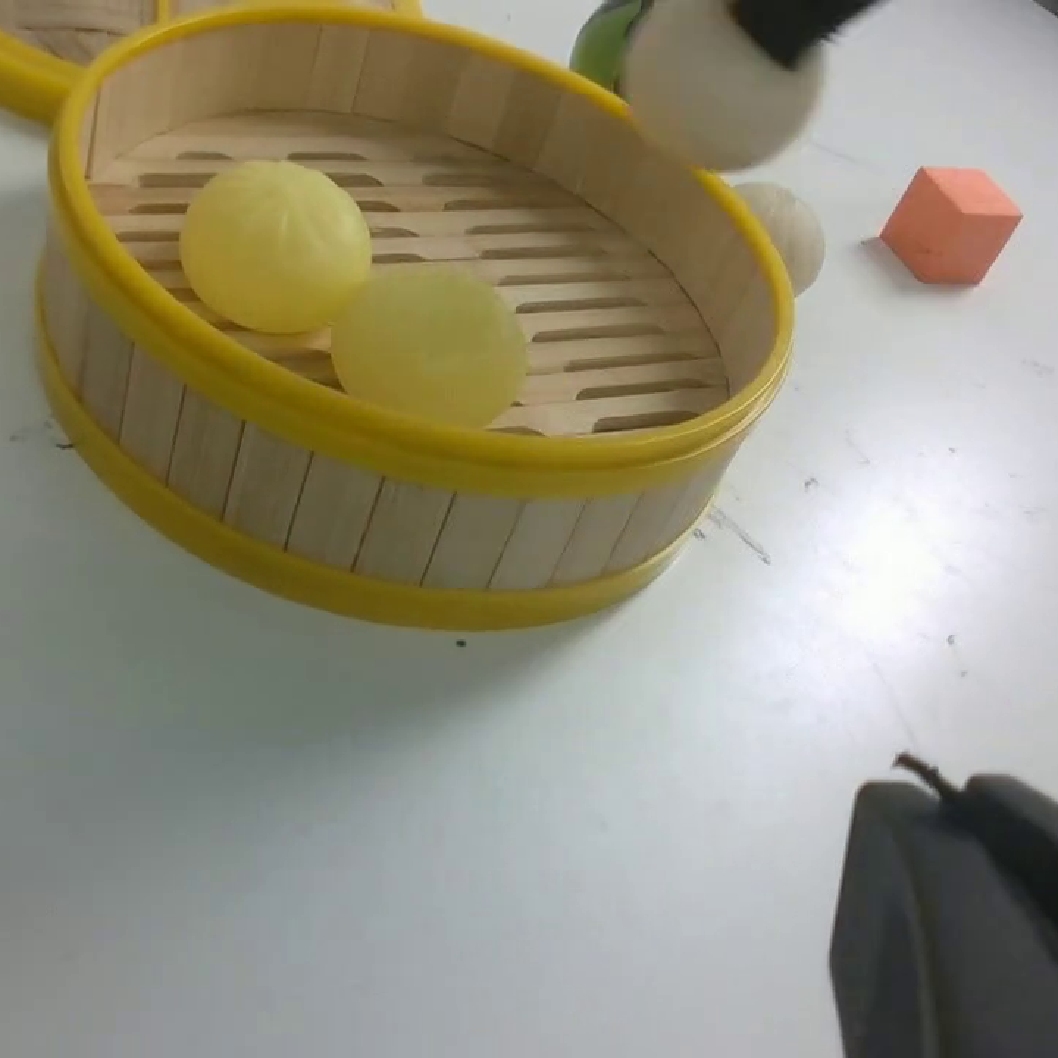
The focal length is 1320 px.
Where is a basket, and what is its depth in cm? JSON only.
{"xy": [306, 397], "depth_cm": 31.2}
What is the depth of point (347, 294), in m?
0.37
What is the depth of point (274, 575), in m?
0.35
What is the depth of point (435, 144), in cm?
47.0
